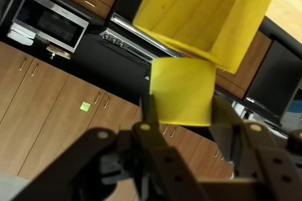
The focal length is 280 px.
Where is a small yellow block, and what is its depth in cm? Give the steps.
Position in the image: (183, 93)
Opposite edges: (178, 125), (184, 57)
Apparent size = sqrt((184 - 178)^2 + (125 - 57)^2) = 68 px
Physical size ≈ 3.8 cm
Distance from the camera = focal length * physical size / apparent size = 280 * 3.8 / 68 = 15.6 cm
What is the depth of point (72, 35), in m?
2.50
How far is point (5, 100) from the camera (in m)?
2.42
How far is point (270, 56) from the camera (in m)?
2.91
